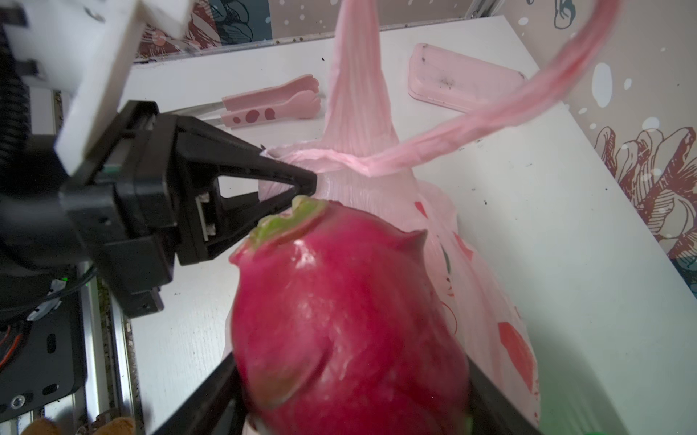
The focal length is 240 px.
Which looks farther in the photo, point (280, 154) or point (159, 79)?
point (159, 79)

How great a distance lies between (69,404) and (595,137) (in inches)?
30.53

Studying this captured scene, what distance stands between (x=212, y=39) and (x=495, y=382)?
542mm

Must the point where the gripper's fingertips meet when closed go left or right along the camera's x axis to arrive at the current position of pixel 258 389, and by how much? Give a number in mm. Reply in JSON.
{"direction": "left", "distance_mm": 23}

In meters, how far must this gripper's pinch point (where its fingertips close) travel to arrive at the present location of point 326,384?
0.036

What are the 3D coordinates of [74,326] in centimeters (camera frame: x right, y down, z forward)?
(-25.8, 10.0, 23.0)

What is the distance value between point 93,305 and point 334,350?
0.312 meters

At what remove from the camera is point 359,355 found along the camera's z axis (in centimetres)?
6.1

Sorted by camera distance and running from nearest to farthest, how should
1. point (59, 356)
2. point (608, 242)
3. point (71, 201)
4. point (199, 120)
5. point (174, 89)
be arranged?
1. point (71, 201)
2. point (199, 120)
3. point (59, 356)
4. point (174, 89)
5. point (608, 242)

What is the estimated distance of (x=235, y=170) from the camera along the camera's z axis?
12.9cm

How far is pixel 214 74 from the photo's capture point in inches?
13.57

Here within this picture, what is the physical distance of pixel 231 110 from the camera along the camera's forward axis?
30.7cm

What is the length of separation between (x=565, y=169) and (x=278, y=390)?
0.516 metres

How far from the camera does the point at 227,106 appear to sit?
30.6 centimetres

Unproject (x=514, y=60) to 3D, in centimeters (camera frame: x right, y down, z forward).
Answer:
(31.8, -27.3, 46.4)

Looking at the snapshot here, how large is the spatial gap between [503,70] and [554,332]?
377 millimetres

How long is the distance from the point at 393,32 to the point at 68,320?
1.845ft

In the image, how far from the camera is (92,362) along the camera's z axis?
0.227 m

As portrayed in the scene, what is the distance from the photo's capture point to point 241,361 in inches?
2.80

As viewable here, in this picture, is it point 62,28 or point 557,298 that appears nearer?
point 62,28

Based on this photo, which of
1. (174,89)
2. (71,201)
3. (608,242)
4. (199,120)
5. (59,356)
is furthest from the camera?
(608,242)

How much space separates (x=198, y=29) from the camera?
38.5 centimetres

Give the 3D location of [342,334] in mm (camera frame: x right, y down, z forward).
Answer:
(-1, 29, 63)

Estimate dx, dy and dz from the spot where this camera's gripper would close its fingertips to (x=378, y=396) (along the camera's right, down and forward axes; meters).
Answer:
(0.009, -0.009, -0.035)

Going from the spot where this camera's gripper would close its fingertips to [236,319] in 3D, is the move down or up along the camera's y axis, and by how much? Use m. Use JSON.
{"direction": "up", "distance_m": 0.020}

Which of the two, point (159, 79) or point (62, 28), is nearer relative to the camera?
point (62, 28)

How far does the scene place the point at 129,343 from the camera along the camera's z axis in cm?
24.1
